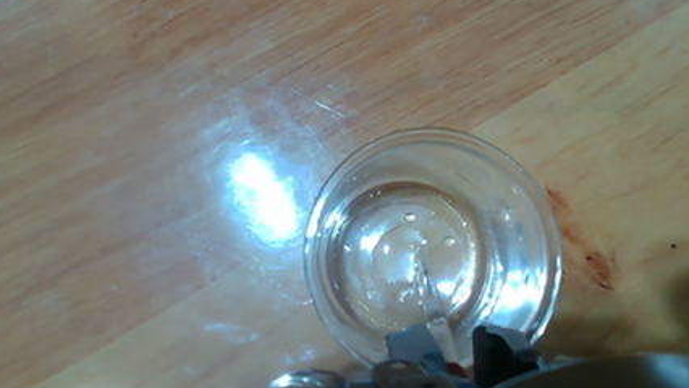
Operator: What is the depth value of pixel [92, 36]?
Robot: 13.2 in
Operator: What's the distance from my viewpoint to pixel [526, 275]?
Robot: 12.8 in
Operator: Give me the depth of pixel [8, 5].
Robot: 13.2 in
